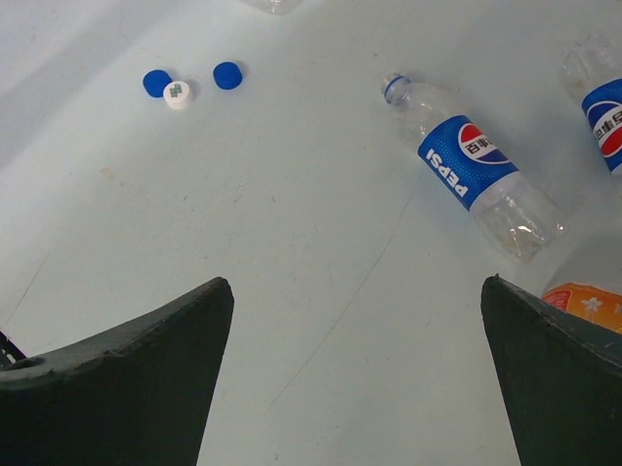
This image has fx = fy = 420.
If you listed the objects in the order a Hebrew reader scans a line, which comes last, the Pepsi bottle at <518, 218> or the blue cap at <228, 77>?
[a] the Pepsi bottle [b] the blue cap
[b] the blue cap
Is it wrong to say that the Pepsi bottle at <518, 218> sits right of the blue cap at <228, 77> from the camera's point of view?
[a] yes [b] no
[b] no
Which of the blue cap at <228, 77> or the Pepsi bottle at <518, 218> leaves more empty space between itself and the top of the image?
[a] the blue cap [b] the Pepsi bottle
[b] the Pepsi bottle
